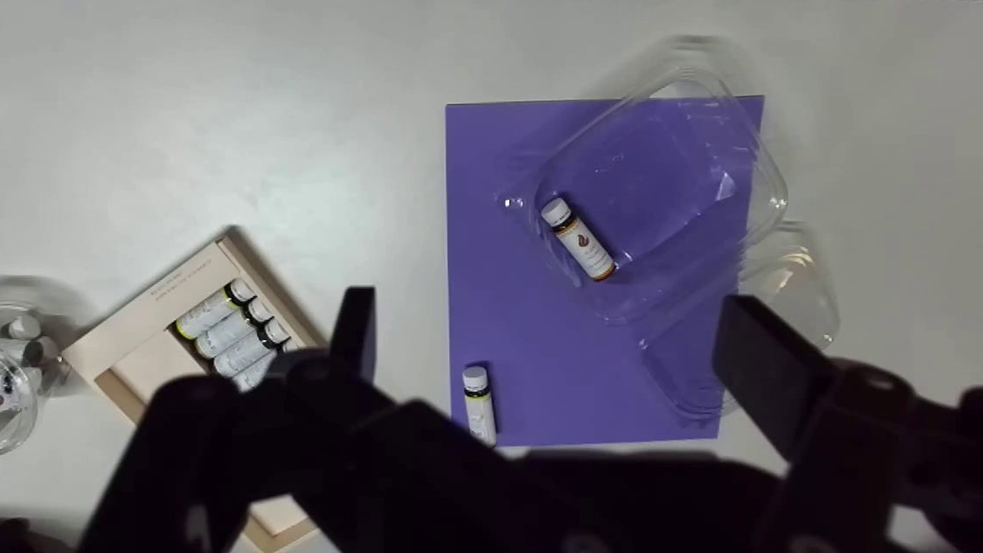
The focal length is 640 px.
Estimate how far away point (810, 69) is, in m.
0.517
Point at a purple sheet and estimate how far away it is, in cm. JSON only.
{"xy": [575, 393], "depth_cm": 60.6}
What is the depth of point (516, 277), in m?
0.568
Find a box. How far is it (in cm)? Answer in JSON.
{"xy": [127, 356], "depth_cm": 58.1}
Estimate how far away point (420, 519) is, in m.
0.094
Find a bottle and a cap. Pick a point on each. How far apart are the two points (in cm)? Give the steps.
Bottle: pixel (571, 229), depth: about 53.1 cm
Cap: pixel (474, 376), depth: about 57.8 cm
Offset in the image plane: about 15.2 cm
Depth offset = 57.8 - 53.1 = 4.7 cm
Straight-line distance = sqrt(offset in the image plane^2 + depth offset^2) = sqrt(15.2^2 + 4.7^2) = 15.9 cm
